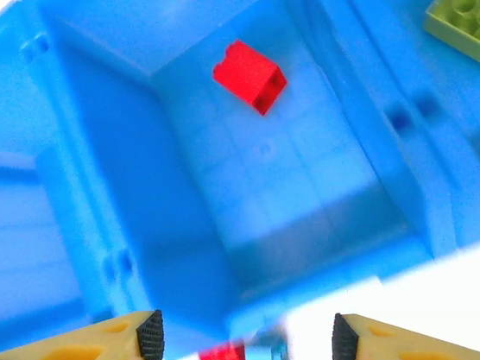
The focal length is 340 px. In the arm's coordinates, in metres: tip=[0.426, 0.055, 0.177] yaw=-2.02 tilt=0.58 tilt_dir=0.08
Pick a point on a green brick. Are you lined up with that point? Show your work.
Green brick: pixel (478, 22)
Going straight down, the gripper lands at: (309, 268)
Gap right in the image ≈ 0.098 m
Gap up in the image ≈ 0.151 m
Image right, in the arm's axes = (cos(yaw), sin(yaw)) = (cos(-2.02), sin(-2.02)) = (-0.434, -0.901)
Image up, in the arm's axes = (-sin(yaw), cos(yaw)) = (0.901, -0.434)
Move = gap right · image right + gap up · image up = 0.098 · (-0.434, -0.901) + 0.151 · (0.901, -0.434) = (0.094, -0.154) m
Goal = tip + move = (0.426, 0.055) + (0.094, -0.154) = (0.520, -0.099) m
Length of the move = √(0.094² + (-0.154)²) = 0.180 m
Lined up (within 0.02 m)? 0.180 ≥ 0.02, so no
